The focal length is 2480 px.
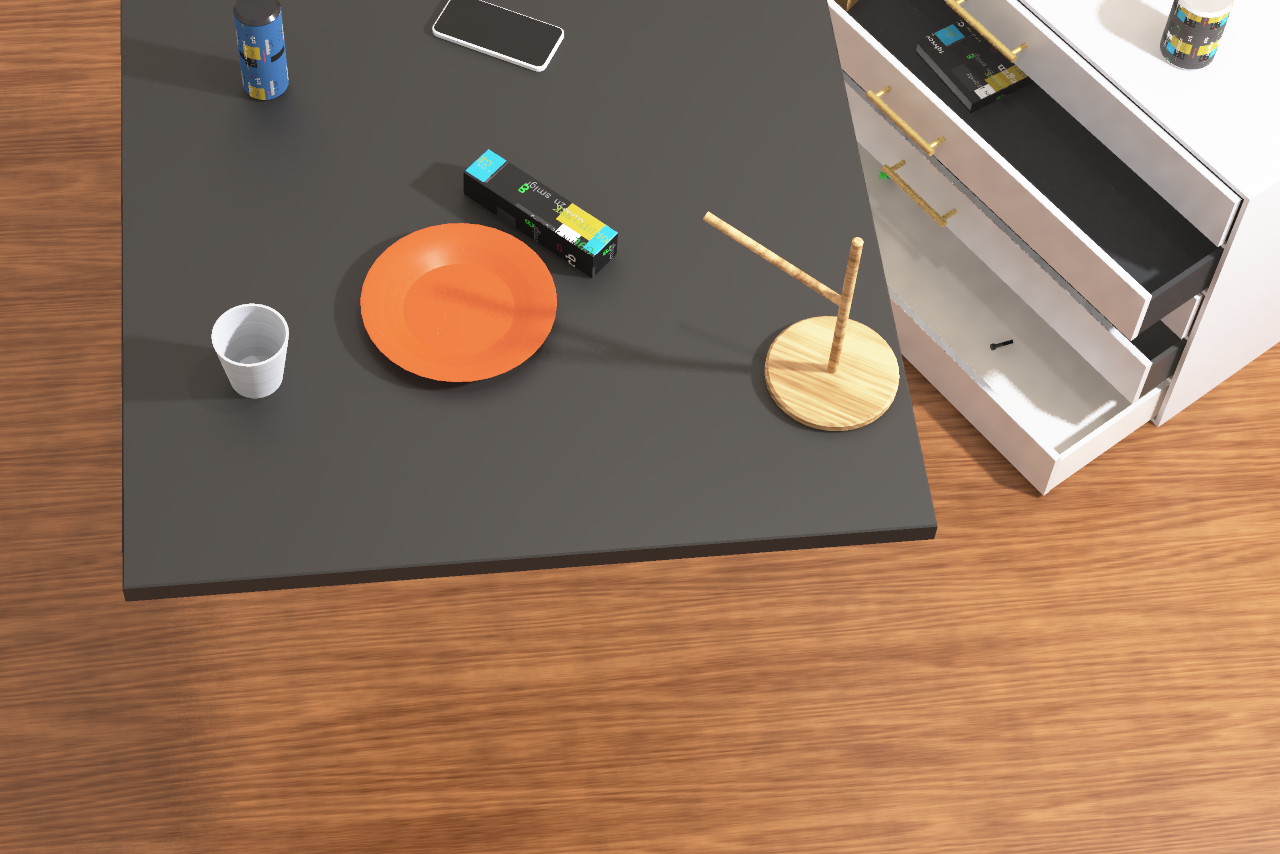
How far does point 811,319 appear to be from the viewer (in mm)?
2714

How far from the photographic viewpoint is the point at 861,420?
264.5 centimetres

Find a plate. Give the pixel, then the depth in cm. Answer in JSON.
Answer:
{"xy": [458, 302], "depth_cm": 271.6}

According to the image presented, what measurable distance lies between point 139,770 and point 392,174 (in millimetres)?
932

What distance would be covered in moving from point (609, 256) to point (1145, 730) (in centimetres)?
110.7

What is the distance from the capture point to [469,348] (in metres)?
2.683

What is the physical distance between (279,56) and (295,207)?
17.8 cm

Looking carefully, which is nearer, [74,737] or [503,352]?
[503,352]

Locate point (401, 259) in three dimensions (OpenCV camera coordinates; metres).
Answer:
(-0.263, -0.185, 2.733)

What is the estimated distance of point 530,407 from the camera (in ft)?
8.695

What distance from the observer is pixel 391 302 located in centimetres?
270.6

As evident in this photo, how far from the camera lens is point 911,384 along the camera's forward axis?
143.31 inches

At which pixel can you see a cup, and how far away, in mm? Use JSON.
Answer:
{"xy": [252, 348], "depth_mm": 2657}

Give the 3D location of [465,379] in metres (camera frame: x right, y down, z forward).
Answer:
(-0.186, -0.051, 2.643)

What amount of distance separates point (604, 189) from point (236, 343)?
0.464m

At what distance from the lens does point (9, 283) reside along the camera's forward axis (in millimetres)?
3664

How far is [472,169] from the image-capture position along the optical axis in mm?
2772

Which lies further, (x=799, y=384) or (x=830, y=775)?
(x=830, y=775)

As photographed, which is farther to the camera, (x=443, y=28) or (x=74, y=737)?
(x=74, y=737)
